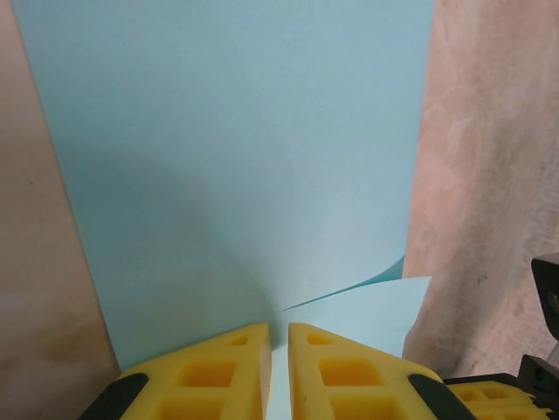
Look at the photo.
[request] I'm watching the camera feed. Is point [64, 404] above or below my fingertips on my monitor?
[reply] In the 2D image, point [64, 404] is below the fingertips.
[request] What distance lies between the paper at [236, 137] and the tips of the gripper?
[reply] 55mm in a straight line.
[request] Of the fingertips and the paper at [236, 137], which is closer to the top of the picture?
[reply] The paper at [236, 137] is nearer the top of the picture than the fingertips.
